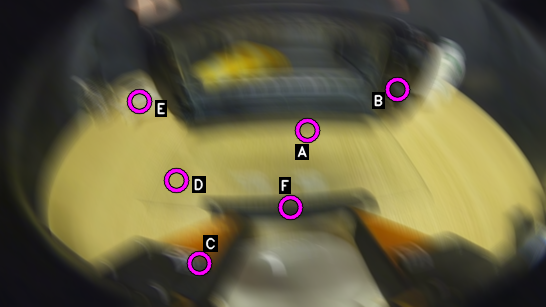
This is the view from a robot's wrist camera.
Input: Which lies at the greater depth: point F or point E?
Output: Point E.
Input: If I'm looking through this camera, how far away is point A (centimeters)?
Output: 29.9 centimetres.
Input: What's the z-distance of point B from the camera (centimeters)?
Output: 21.5 centimetres.
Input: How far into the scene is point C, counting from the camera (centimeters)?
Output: 7.8 centimetres.
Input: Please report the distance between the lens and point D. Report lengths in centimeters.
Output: 25.6 centimetres.
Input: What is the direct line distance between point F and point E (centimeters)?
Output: 50.1 centimetres.
